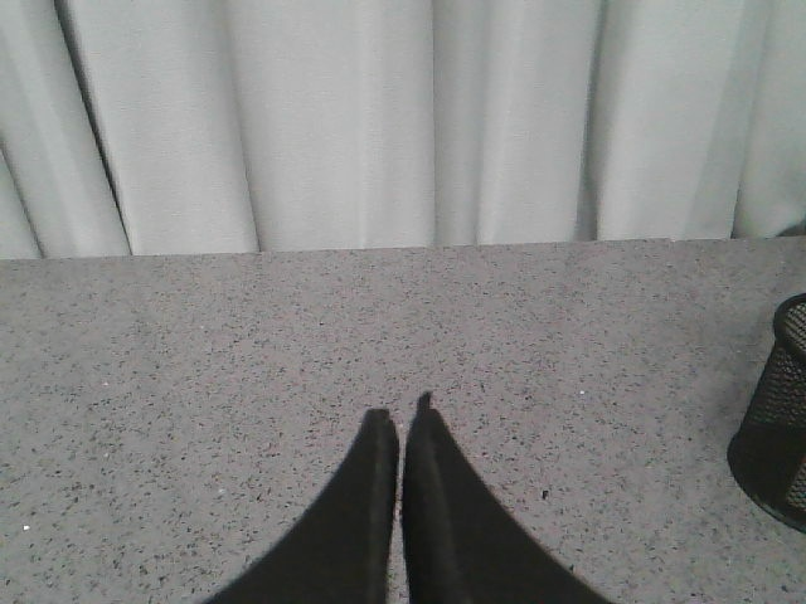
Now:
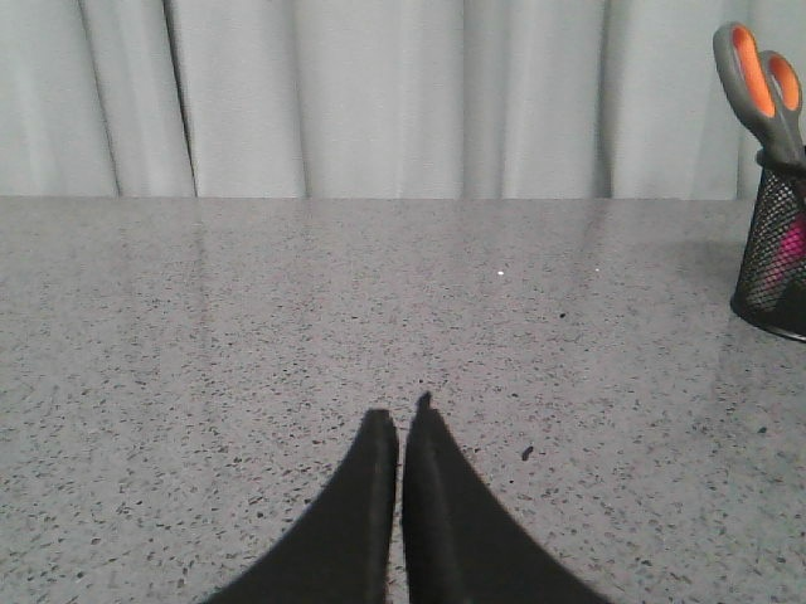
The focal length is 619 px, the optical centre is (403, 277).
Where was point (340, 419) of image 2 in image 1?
out of view
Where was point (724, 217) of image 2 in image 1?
[721, 271]
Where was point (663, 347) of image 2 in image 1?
[657, 550]
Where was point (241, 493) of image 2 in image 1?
out of view
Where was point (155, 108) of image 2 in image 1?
[70, 165]
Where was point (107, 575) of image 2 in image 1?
out of view
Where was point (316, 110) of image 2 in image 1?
[264, 149]
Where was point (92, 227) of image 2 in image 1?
[8, 325]
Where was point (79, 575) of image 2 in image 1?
out of view
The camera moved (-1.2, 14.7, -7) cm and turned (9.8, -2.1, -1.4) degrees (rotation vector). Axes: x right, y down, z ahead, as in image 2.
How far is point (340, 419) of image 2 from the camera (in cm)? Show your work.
Same point in image 1: out of view, so can't triangulate
Estimated depth ≈ 27.6 cm
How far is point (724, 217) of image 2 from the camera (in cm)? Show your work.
Same point in image 1: (721, 271)
Lens distortion: small
With the camera's turn undone = (721, 271) rotated by (-9.8, 2.1, 1.4) degrees = (754, 387)
Parallax in y = 387 - 217 = 170 px
Pixels from centre = 387 - 277 = 110 px
Depth = (focal length × move down - pixels from centre × move ahead) / parallax = (619 × 14.7 - 110 × (-7)) / 170 = (9099.3 - (-770)) / 170 = 9869.3 / 170 = 58.1 cm
